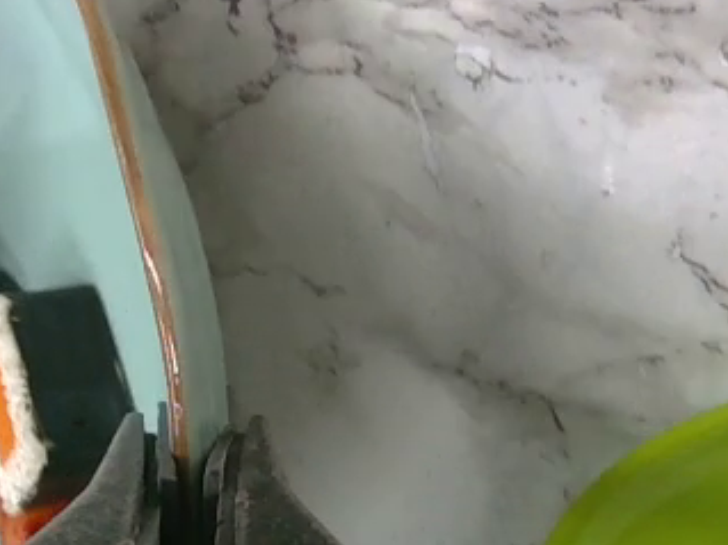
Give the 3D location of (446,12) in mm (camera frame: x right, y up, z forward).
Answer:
(15, 48, 171)

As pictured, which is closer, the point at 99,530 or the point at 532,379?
the point at 99,530

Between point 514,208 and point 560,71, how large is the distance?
0.084 feet

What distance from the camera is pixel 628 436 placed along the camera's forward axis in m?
0.167

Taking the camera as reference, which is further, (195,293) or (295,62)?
(295,62)

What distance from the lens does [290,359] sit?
8.40 inches

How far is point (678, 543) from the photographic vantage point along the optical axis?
6.03 inches

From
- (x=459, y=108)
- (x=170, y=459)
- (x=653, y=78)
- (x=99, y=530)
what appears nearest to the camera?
(x=99, y=530)

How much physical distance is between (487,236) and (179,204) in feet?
0.216

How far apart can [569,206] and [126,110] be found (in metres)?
0.079

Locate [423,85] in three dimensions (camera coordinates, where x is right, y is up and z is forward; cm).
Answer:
(1.1, 3.6, 17.7)

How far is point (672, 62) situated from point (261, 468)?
0.092m

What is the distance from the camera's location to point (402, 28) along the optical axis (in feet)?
0.579

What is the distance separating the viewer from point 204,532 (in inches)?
3.54

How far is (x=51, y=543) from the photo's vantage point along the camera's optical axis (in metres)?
0.085

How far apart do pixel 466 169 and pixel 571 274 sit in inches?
1.09

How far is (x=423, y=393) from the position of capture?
192 mm

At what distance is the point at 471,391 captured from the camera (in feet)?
0.607

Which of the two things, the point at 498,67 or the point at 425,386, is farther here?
the point at 425,386

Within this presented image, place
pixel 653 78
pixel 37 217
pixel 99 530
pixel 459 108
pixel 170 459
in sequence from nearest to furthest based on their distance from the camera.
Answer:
1. pixel 99 530
2. pixel 170 459
3. pixel 653 78
4. pixel 459 108
5. pixel 37 217

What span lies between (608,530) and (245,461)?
0.072m

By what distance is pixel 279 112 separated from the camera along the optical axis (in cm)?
19.9

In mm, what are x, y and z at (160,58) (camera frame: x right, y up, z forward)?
(-50, 53, 219)
